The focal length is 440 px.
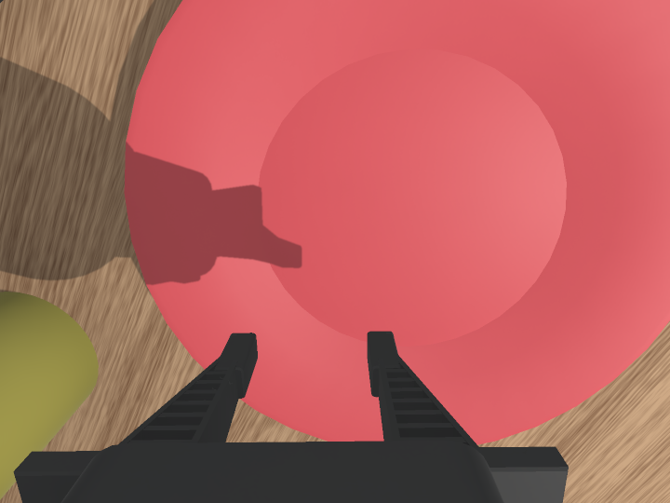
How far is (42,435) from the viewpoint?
0.187 meters

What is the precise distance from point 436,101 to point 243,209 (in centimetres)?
8.7

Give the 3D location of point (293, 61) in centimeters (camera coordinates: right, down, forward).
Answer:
(-1.5, -6.9, 16.0)

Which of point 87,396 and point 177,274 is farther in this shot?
point 87,396

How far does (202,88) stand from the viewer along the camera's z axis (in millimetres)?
159

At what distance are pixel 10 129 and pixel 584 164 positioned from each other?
0.230 m

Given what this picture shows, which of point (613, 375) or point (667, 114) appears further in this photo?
point (613, 375)

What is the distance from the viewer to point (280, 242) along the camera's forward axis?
0.626 ft

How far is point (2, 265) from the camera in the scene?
20.7cm

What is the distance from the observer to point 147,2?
163 millimetres

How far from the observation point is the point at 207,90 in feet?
0.525

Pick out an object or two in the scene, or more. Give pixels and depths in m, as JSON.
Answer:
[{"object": "plate", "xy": [408, 198], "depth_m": 0.181}]

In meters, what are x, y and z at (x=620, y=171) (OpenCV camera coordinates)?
(0.107, -0.030, 0.167)

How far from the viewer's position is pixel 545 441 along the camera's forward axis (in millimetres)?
227

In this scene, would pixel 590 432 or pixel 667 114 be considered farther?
pixel 590 432

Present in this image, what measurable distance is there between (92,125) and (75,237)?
0.170 feet

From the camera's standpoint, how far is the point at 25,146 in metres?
0.186

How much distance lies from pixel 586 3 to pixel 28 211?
0.760 ft
